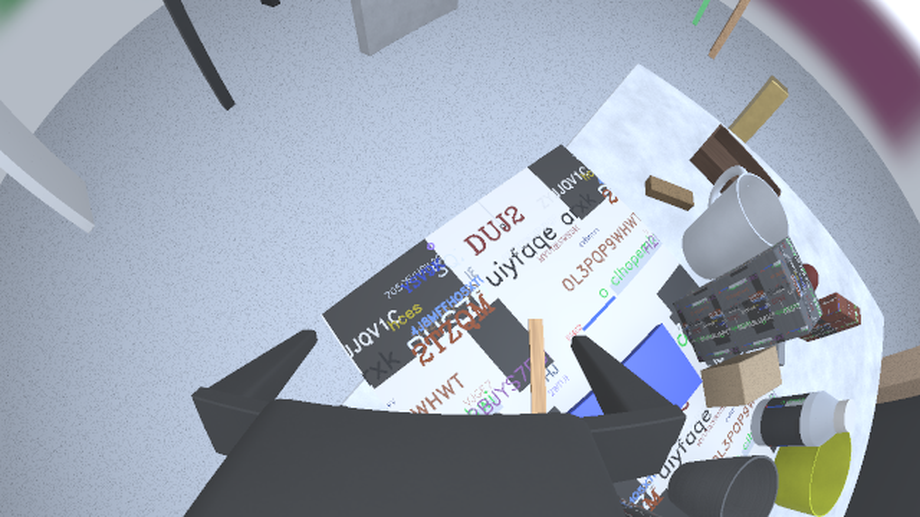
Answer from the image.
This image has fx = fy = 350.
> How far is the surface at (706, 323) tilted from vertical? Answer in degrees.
0
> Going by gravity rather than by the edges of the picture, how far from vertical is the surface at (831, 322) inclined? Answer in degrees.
0
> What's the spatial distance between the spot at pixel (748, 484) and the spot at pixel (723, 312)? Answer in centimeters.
15.8
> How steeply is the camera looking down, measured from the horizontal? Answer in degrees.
68
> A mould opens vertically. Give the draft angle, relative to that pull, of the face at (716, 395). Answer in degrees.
0
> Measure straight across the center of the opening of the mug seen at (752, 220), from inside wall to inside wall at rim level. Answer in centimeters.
7.4
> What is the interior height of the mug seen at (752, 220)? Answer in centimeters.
9.8
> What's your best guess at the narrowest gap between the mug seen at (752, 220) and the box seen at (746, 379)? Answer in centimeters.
8.4
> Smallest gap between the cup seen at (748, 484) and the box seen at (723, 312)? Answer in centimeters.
8.5
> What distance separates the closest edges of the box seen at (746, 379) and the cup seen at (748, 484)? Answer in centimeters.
4.5
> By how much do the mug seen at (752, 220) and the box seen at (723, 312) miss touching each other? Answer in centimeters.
1.7
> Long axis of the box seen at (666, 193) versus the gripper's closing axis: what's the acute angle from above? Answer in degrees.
14
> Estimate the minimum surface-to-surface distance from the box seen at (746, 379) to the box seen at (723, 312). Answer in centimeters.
0.8
